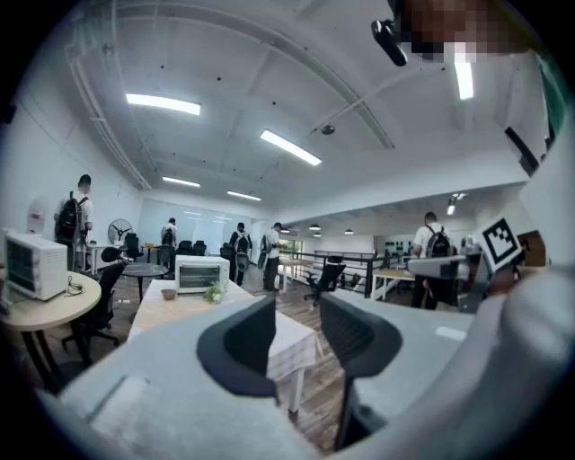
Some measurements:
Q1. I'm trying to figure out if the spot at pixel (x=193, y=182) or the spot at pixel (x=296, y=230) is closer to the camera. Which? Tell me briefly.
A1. The spot at pixel (x=193, y=182) is in front.

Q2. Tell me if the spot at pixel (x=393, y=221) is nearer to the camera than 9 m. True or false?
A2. True

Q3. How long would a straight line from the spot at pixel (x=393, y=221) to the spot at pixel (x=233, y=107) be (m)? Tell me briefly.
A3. Just about 7.32 m.

